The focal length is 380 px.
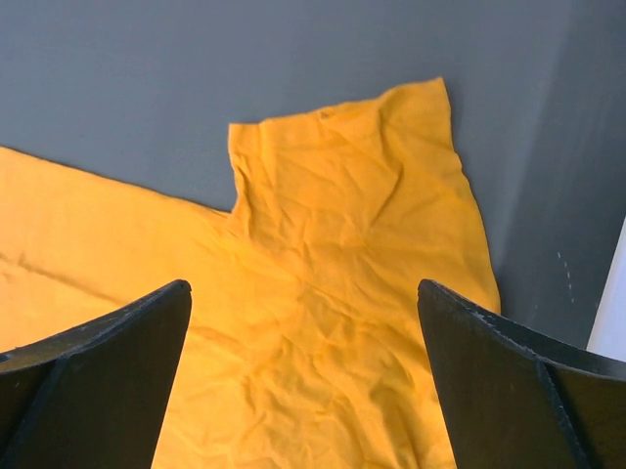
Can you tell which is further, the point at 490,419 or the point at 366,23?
the point at 366,23

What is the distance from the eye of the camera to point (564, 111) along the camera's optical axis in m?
0.218

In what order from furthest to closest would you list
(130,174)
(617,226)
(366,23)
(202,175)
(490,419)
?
(130,174)
(202,175)
(366,23)
(617,226)
(490,419)

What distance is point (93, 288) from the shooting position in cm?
32.9

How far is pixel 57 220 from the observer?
34.7 centimetres

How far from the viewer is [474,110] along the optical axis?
9.20 inches

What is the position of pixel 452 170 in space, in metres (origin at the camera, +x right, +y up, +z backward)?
(0.086, 0.042, -0.236)

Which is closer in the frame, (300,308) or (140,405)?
(140,405)

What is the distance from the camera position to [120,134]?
32.6 cm

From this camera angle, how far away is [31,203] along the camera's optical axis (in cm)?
35.9

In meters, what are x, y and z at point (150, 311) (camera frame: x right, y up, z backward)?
(-0.047, -0.021, -0.111)

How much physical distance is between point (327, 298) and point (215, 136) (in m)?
0.150

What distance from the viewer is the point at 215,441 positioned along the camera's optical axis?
0.928 ft

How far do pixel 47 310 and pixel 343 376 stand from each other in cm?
28.1

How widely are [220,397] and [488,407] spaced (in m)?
0.234

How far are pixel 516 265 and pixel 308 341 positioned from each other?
0.140 meters

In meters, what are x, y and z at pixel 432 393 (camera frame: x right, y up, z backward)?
(0.074, -0.095, -0.234)

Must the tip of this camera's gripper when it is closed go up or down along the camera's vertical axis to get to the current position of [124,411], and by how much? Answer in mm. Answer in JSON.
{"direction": "down", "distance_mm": 24}

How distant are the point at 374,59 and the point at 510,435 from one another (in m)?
0.237

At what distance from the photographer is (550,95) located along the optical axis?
0.221 m

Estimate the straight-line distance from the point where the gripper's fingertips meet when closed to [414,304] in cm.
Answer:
11.6

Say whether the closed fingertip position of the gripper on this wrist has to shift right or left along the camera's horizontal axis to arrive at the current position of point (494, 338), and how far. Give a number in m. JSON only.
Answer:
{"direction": "right", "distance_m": 0.047}

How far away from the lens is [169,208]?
12.04 inches

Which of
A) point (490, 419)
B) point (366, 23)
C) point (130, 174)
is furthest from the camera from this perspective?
point (130, 174)

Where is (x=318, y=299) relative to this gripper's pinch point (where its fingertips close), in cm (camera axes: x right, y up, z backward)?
(0.7, -2.2, -11.1)

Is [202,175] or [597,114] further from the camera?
[202,175]

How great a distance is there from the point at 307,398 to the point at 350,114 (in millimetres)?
193
